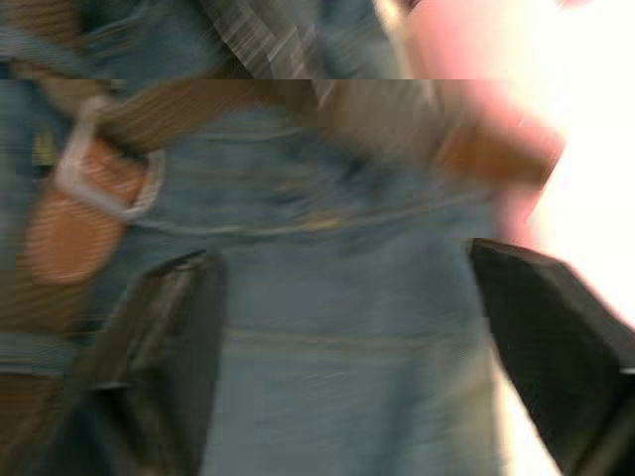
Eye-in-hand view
Prompt: Estimate the camera's range to the surface at 591,422. (Unit: cm)
Response: 6.1 cm.

Prompt: Let me know whether the surface at 614,317 is farther from the camera than 3 cm.
Response: Yes.

Prompt: How far from the camera would you say the surface at 172,440 is, in cm?
Response: 6.1 cm.

Prompt: How far does the camera sit from the surface at 529,293, in cm?
Response: 7.4 cm.

Prompt: For this image, determine the depth of the surface at 523,297. (Unit: cm)
Response: 7.6 cm.

Prompt: Give the depth of the surface at 546,307 relative to the camera. (Unit: cm)
Response: 6.9 cm.

Prompt: Give me the depth of the surface at 142,294. (Unit: cm)
Response: 6.9 cm.

